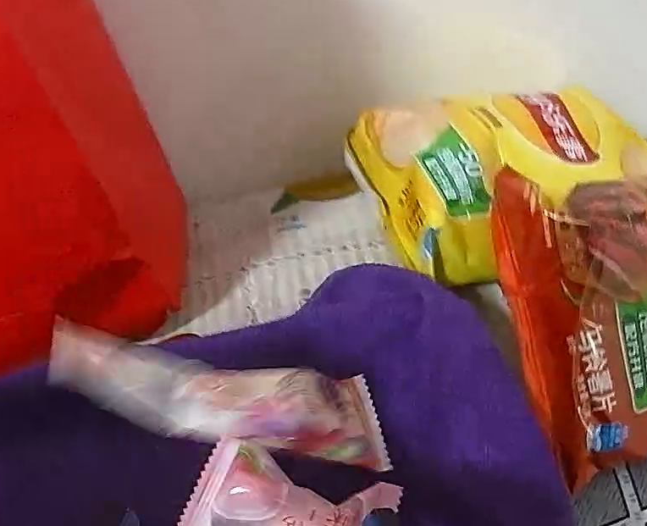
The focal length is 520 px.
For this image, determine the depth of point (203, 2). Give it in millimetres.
Maybe 249 mm.
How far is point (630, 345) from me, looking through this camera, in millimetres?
Estimated at 163 mm.
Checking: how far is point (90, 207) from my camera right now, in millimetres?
184 mm or so.
